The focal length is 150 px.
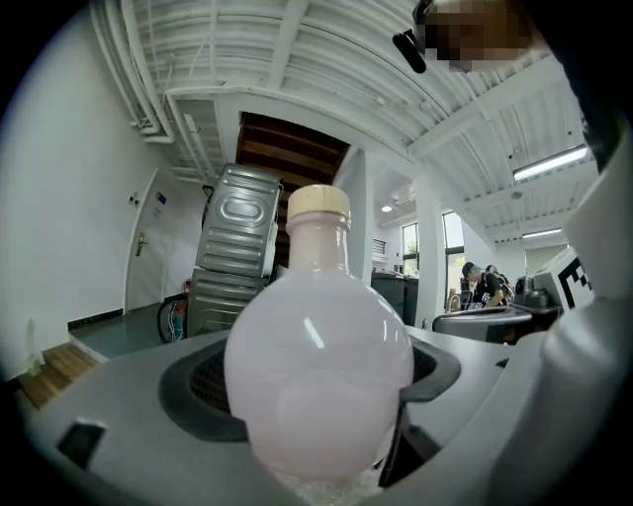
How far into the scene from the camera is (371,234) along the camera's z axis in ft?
4.348

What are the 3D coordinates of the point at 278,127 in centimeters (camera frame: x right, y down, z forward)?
(-42.6, -141.5, 135.4)

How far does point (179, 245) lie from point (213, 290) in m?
2.389

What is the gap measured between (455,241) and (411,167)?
4.747m

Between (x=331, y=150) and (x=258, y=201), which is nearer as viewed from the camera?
(x=258, y=201)

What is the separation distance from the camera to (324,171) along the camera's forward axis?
1.764 m

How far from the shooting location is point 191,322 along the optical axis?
2.557 ft

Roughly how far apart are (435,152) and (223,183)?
2445 millimetres

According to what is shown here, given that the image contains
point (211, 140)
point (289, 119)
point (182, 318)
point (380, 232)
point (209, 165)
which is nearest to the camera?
point (182, 318)

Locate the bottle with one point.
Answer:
(319, 365)

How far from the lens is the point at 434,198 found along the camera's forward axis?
1519 mm

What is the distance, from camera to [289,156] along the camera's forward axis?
160.9 cm

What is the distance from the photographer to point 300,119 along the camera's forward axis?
1.150 meters

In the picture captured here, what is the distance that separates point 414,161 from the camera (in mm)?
1473

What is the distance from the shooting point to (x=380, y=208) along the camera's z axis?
3127 mm

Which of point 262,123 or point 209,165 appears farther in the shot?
point 209,165

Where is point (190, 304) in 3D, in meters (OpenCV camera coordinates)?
(-0.840, 0.341, 0.794)

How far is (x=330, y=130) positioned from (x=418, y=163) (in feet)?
3.891
